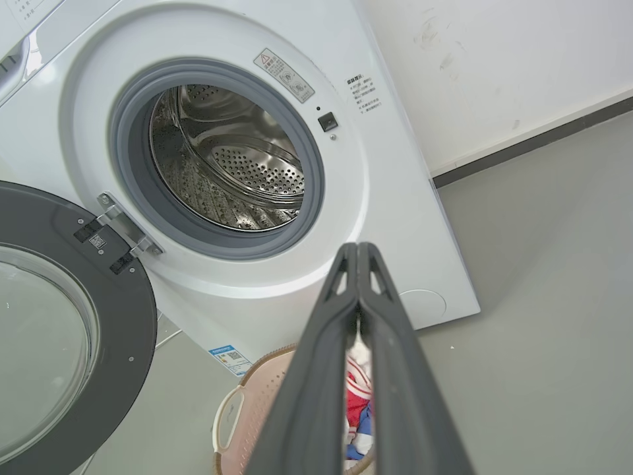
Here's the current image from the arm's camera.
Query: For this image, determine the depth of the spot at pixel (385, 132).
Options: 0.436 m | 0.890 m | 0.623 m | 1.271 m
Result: 0.436 m
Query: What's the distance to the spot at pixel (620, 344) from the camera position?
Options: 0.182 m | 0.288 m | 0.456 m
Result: 0.456 m
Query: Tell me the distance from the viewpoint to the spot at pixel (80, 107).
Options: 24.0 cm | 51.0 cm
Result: 51.0 cm
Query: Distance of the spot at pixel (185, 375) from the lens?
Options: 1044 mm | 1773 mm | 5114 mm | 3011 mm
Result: 1044 mm
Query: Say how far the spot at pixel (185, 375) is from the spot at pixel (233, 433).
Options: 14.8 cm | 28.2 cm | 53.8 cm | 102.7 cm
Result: 53.8 cm
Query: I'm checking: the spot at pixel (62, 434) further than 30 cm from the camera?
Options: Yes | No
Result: Yes
